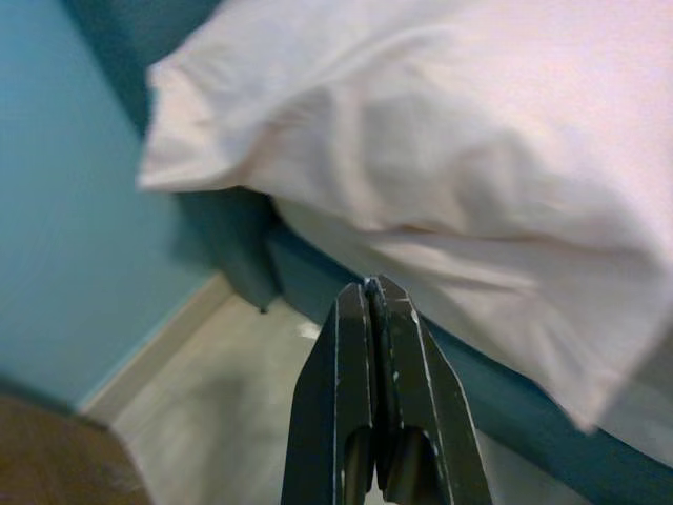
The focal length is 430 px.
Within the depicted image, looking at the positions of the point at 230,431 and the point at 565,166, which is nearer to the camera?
the point at 565,166

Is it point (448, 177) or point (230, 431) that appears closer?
point (448, 177)

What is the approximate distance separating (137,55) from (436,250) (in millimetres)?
292

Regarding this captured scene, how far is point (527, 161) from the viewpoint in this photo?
0.23 meters

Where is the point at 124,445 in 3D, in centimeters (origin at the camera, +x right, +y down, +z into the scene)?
(-34.4, 31.1, 69.7)

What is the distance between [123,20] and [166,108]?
74 mm

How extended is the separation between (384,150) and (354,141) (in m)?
0.02

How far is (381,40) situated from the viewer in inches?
10.51

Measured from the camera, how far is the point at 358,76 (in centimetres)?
26.9

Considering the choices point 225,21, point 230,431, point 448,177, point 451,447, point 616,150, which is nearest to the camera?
point 451,447

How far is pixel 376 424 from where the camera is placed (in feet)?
0.23

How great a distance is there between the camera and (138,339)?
0.72 meters

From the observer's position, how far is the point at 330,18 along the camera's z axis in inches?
11.35

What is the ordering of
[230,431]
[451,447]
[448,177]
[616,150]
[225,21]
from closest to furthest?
1. [451,447]
2. [616,150]
3. [448,177]
4. [225,21]
5. [230,431]

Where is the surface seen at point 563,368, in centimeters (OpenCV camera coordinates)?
(13.1, 6.8, 25.1)

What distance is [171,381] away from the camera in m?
0.76

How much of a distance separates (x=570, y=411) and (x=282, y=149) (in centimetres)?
25.1

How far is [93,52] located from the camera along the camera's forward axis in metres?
0.42

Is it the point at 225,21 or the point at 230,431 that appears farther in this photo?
the point at 230,431

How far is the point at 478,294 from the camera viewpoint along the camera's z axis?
306 millimetres

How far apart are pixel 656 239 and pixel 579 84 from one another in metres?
0.09

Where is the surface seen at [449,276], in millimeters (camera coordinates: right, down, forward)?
(81, 17, 315)

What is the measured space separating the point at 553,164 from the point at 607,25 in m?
0.09
